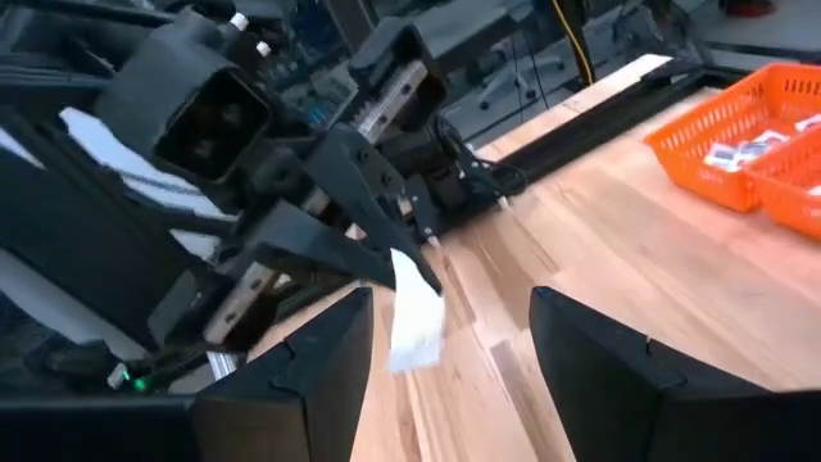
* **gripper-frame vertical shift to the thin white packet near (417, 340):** 1.5 inches down
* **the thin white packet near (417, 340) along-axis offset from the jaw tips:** 1.5 inches
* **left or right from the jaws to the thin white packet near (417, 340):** Left
